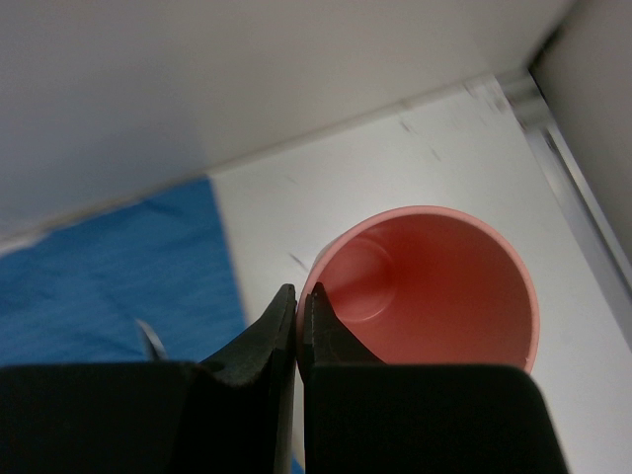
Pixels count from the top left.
Answer this for the image: the spot at <401, 278> closer to the camera than the spot at <563, 91>? (yes/no)

Yes

camera to the spot at <407, 134> distance pls
(Unit: millimetres) Just the number.

409

Please determine whether the spot at <275, 346> is closer to the camera than the spot at <237, 98>. (yes/no)

Yes

Which object has the greater depth, the spot at <236, 353> or the spot at <480, 321>?

spot at <480, 321>

The spot at <480, 321> and the spot at <237, 98>: distance? (Unit: millimetres) Just the number.

241

What is the true 3D distance from the spot at <407, 134> to the spot at <563, 91>? (Unit: millimetres) Just the number.

180

Say how far the spot at <236, 353> is from the spot at <275, 346>. (Unit: millimetres) Just the number.

9

